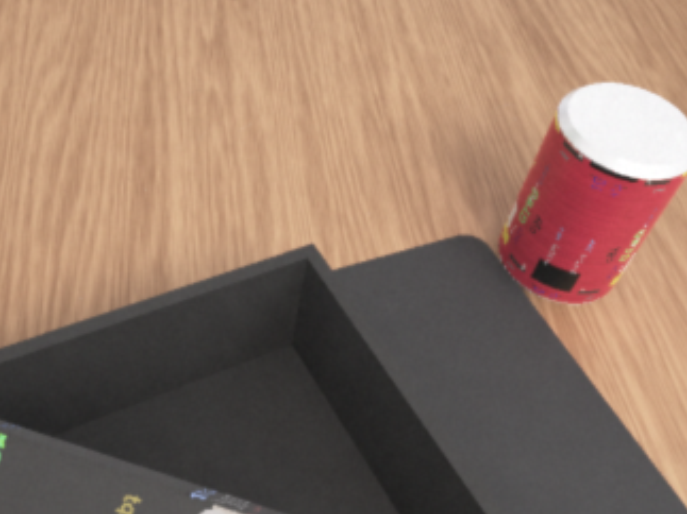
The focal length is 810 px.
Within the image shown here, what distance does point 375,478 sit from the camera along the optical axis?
0.392m

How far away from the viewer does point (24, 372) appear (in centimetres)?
33.3

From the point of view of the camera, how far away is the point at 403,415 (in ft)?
1.138

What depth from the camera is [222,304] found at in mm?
374

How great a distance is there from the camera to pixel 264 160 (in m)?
0.536

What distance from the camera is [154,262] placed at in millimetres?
464

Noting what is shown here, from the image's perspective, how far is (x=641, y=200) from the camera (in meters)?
0.424

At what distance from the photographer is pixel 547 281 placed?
0.477 metres

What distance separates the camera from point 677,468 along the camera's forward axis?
428 millimetres
